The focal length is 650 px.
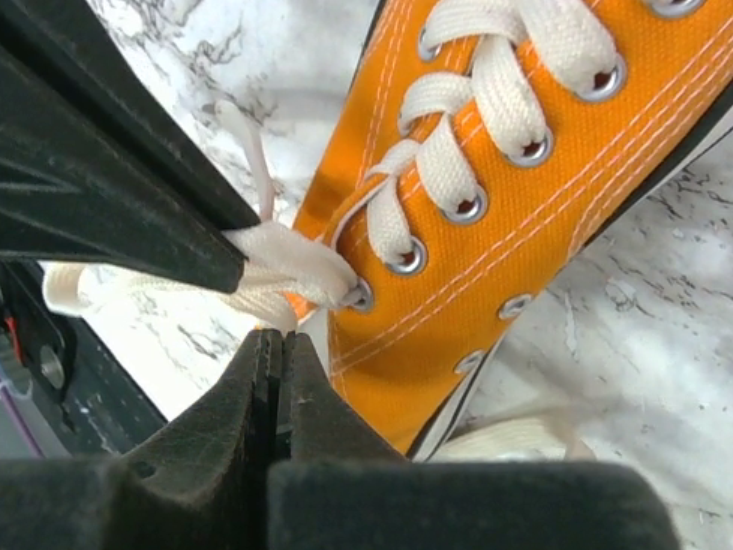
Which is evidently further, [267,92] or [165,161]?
[267,92]

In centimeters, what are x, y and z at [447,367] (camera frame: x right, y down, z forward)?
(1.8, 2.1, 15.2)

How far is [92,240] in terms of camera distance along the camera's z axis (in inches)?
4.98

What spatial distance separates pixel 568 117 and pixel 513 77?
1.2 cm

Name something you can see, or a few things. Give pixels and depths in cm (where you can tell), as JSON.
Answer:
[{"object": "orange canvas", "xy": [568, 183], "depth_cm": 12.6}, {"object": "bunched lace", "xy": [293, 266]}]

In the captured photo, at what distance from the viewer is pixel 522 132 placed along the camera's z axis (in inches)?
4.77

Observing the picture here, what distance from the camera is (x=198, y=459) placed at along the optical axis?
7.5cm

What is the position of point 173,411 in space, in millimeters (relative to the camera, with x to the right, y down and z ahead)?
(-106, 74, 347)

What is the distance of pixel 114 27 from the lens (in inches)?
11.22

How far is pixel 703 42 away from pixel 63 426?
1.509ft

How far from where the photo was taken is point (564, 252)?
0.451ft

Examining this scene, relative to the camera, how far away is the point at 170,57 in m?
0.27

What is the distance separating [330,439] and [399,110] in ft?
0.29

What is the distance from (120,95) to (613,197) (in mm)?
94

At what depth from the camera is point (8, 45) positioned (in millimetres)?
102

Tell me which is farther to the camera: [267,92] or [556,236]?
[267,92]

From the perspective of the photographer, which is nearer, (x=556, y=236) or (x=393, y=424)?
(x=556, y=236)

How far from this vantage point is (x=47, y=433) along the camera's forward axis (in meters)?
0.48
